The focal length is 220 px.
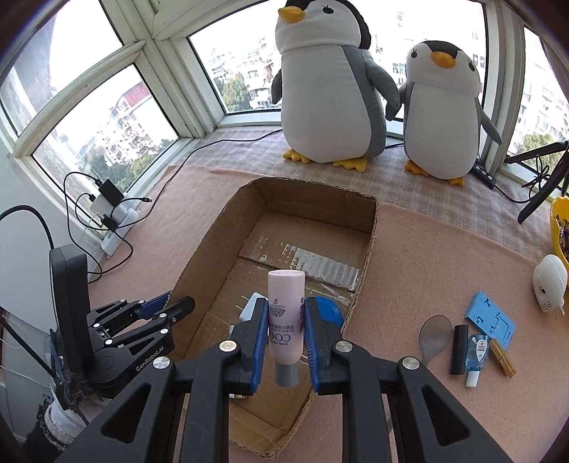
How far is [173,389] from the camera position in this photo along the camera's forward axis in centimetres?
5.9

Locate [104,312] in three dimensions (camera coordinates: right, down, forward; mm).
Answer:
(-193, 69, 168)

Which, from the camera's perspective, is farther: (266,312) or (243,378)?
(266,312)

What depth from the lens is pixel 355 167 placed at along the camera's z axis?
1.047 ft

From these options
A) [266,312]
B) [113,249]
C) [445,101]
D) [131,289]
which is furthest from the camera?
[113,249]

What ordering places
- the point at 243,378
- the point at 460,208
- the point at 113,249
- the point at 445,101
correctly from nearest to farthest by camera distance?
the point at 243,378 < the point at 445,101 < the point at 460,208 < the point at 113,249

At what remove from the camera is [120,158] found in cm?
42.9

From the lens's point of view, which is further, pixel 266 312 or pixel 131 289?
pixel 131 289

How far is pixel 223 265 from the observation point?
0.878 ft

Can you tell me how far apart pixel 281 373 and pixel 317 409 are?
0.112m

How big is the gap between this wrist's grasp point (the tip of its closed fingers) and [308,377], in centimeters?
10.9

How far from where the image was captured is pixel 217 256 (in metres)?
0.256

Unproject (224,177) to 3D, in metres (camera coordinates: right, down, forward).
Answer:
(-0.120, -0.138, 0.403)

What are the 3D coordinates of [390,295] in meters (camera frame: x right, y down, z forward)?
(0.112, 0.050, 0.212)

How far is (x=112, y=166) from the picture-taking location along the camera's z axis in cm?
41.7

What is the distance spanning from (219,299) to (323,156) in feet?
0.866

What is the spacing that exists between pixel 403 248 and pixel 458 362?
0.483ft

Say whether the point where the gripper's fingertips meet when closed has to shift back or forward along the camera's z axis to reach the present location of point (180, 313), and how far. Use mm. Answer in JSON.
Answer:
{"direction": "forward", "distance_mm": 69}

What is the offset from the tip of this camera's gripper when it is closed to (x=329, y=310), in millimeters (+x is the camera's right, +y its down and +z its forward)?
(42, 25, 76)

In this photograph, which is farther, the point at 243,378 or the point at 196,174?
the point at 196,174

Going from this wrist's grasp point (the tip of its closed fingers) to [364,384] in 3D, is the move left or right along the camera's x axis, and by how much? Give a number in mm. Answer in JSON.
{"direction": "right", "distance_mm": 24}

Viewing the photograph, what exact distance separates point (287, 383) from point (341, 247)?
17.6cm

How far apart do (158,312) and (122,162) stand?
1.637 feet

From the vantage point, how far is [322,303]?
211mm

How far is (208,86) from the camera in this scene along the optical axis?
45.5 centimetres

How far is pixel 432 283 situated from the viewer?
203 millimetres

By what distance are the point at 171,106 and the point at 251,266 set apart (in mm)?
538
